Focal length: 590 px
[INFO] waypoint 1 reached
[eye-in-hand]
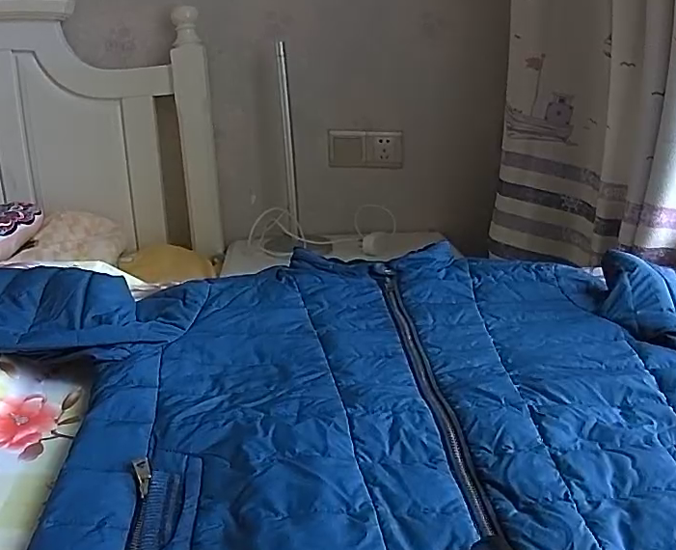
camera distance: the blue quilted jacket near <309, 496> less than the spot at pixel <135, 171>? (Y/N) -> Y
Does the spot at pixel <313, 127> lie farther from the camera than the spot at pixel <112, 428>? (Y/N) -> Y
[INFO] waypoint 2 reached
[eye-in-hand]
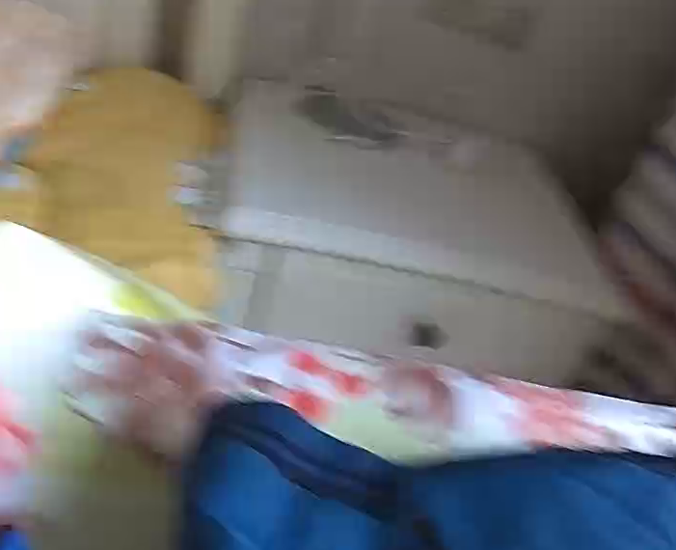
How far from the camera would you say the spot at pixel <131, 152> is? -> approx. 64.1 centimetres
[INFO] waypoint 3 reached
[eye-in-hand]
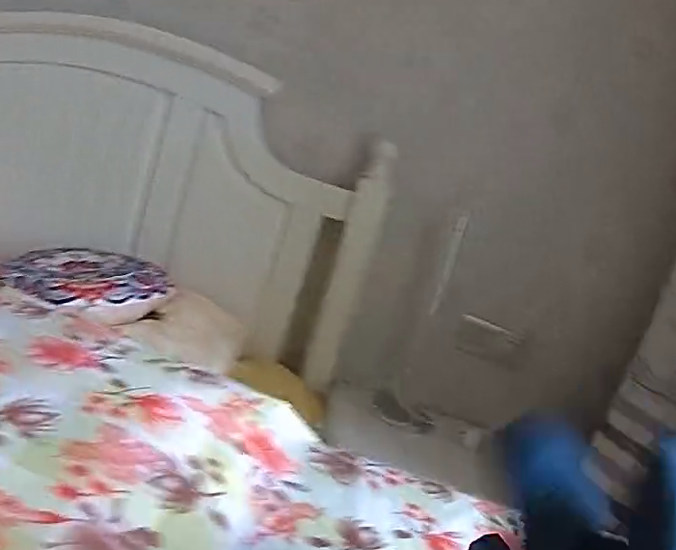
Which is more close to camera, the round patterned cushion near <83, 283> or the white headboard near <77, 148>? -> the round patterned cushion
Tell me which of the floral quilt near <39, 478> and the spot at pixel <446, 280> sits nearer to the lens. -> the floral quilt near <39, 478>
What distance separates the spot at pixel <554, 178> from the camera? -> approx. 130.5 centimetres
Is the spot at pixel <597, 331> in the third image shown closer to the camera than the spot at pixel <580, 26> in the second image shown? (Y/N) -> N
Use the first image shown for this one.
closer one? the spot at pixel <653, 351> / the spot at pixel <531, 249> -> the spot at pixel <653, 351>
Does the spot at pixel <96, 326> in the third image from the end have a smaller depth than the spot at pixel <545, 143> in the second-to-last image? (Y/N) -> Y
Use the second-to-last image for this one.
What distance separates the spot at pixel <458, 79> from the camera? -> approx. 90.3 centimetres
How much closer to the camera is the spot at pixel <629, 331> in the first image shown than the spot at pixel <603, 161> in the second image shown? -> 48.9 centimetres
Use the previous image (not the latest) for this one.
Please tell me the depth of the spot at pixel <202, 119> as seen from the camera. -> approx. 75.4 centimetres
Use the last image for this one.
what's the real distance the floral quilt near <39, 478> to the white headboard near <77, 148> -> approx. 108.3 centimetres
